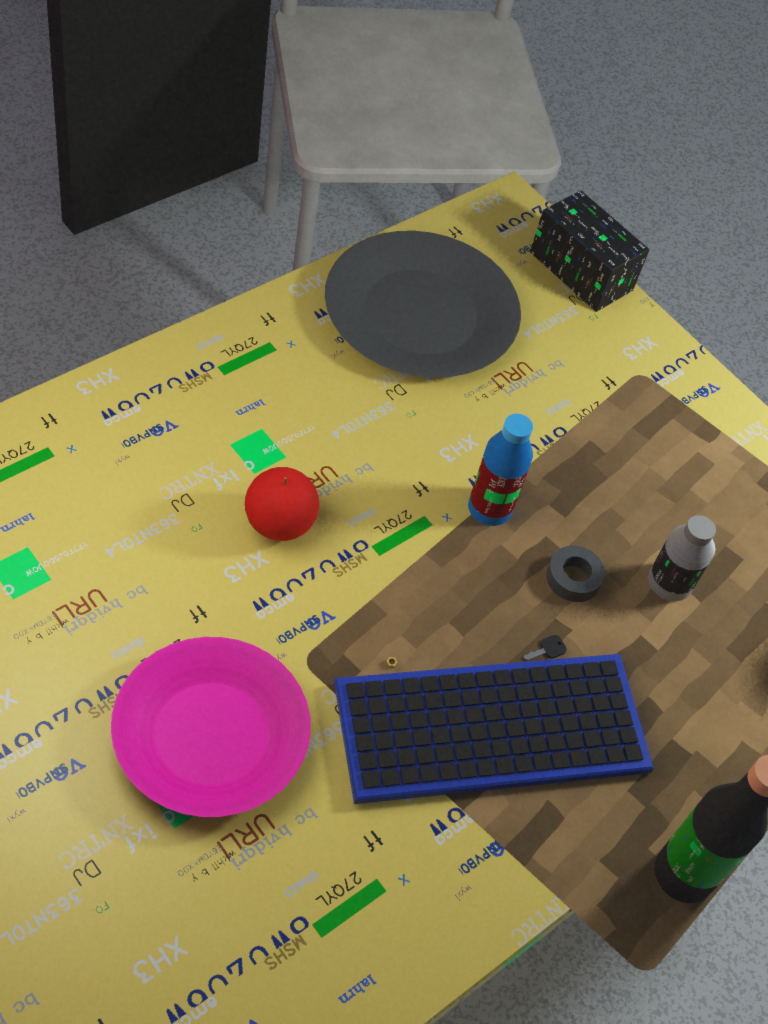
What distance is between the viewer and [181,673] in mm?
1367

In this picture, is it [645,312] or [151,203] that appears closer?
[645,312]

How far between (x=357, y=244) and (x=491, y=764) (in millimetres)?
701

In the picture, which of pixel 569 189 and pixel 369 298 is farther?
pixel 569 189

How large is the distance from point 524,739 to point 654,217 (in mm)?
1801

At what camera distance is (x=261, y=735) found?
134.8 cm

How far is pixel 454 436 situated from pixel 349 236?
124.7cm

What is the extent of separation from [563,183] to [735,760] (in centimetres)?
178.8

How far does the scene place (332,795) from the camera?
1327mm

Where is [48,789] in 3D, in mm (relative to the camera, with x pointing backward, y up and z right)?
(-1291, -257, -311)

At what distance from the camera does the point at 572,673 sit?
4.659ft

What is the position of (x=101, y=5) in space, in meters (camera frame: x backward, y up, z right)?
(-2.286, 0.832, -0.464)

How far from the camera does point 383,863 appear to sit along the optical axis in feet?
4.248

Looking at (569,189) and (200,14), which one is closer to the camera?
(200,14)

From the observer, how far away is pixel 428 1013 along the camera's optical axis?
122.2 centimetres

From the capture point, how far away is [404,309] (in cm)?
169.7

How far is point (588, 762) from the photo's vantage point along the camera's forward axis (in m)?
1.365

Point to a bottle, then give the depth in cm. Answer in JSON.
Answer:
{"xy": [502, 472], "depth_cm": 145.5}
